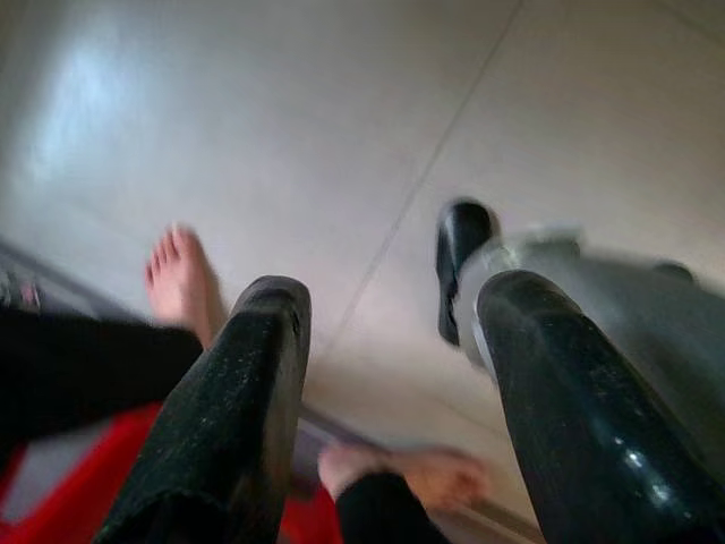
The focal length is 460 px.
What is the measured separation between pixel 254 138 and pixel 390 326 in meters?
0.313

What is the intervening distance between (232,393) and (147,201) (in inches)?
25.53

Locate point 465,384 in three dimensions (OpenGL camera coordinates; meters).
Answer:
(0.138, -0.158, -0.651)

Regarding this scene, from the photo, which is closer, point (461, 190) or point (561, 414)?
point (561, 414)

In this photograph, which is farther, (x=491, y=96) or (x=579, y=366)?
(x=491, y=96)

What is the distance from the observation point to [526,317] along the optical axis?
0.080 m

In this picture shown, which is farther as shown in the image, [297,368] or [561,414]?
[297,368]

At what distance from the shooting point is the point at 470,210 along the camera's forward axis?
1.950ft

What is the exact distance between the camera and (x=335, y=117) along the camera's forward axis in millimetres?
603

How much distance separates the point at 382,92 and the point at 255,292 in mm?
561

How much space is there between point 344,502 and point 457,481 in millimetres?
192

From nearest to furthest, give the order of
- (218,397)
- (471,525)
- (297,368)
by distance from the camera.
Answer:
(218,397), (297,368), (471,525)

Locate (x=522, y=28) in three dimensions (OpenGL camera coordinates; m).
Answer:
(0.197, 0.307, -0.581)

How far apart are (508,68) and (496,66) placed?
0.015 meters

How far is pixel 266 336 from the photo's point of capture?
0.233 feet

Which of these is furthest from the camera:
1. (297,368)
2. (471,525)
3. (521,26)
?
(471,525)

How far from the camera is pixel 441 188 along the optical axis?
613mm

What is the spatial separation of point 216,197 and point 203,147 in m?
0.068

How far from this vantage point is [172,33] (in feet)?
1.958

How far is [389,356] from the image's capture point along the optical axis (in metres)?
0.650

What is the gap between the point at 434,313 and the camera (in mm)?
639

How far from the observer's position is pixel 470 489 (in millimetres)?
659

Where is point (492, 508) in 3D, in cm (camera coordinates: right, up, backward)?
(18.4, -34.6, -67.7)
